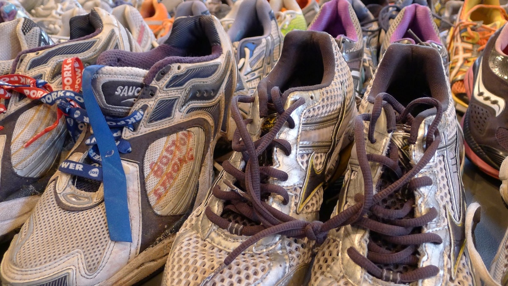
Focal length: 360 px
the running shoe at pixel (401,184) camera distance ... 23.7 centimetres
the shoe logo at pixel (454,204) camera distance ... 26.0 centimetres
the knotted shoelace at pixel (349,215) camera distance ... 23.8 centimetres
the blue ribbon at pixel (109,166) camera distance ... 30.8 centimetres
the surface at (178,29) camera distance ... 39.2 centimetres
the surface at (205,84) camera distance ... 36.5 centimetres
